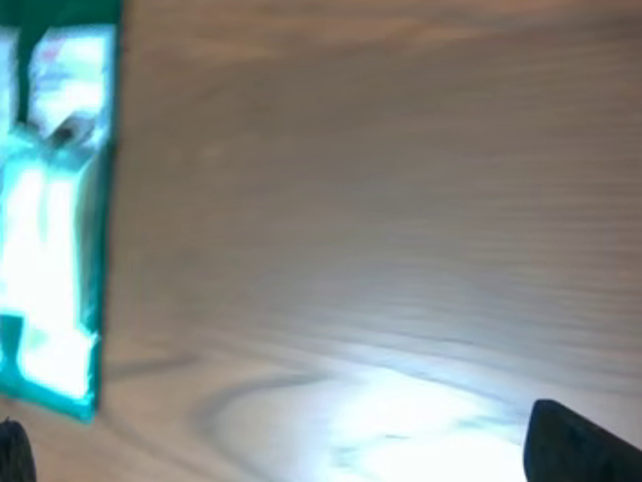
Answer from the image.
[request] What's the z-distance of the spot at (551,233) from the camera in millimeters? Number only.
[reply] 288
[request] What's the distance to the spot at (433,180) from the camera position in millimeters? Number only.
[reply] 306
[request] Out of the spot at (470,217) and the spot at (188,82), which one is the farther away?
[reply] spot at (188,82)
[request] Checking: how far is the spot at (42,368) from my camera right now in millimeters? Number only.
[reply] 400
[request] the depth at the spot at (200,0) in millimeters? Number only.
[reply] 350
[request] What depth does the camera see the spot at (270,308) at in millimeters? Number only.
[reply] 345
